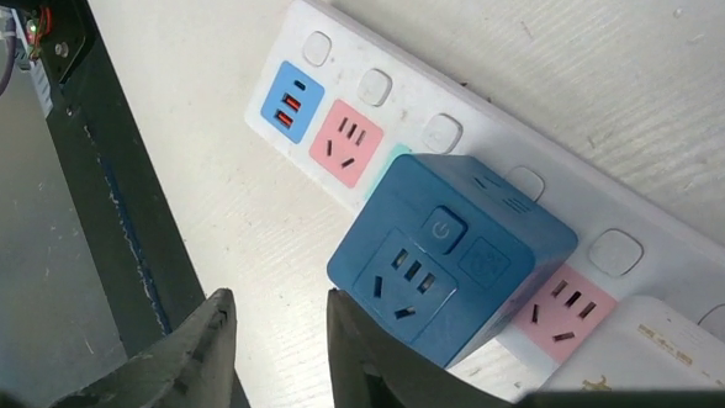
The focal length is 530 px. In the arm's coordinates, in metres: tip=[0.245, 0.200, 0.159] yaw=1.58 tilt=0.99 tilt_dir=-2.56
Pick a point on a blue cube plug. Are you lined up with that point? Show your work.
Blue cube plug: pixel (450, 249)
Spot straight below the gripper: (382, 273)
Error right in the picture ~ 0.026 m
Error up in the picture ~ 0.011 m
Picture right, in the arm's axes = (cos(yaw), sin(yaw)) = (cos(1.58), sin(1.58)) = (-0.009, 1.000)
Picture up, in the arm's axes = (-sin(yaw), cos(yaw)) = (-1.000, -0.009)
Move = error right * picture right + error up * picture up = 0.026 * (-0.009, 1.000) + 0.011 * (-1.000, -0.009) = (-0.011, 0.026) m
Target = tip + move = (0.245, 0.200) + (-0.011, 0.026) = (0.234, 0.226) m
Distance to move = sqrt((-0.011)**2 + 0.026**2) = 0.028 m
Lined up (within 0.02 m)? 0.028 >= 0.02, so no
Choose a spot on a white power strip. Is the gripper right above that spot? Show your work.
White power strip: pixel (644, 255)
Spot straight below the gripper: (382, 273)
Error right in the picture ~ 0.073 m
Error up in the picture ~ 0.006 m
Picture right, in the arm's axes = (cos(yaw), sin(yaw)) = (cos(1.58), sin(1.58)) = (-0.009, 1.000)
Picture up, in the arm's axes = (-sin(yaw), cos(yaw)) = (-1.000, -0.009)
Move = error right * picture right + error up * picture up = 0.073 * (-0.009, 1.000) + 0.006 * (-1.000, -0.009) = (-0.007, 0.073) m
Target = tip + move = (0.245, 0.200) + (-0.007, 0.073) = (0.238, 0.273) m
Distance to move = sqrt((-0.007)**2 + 0.073**2) = 0.073 m
Lined up (within 0.02 m)? 0.073 >= 0.02, so no
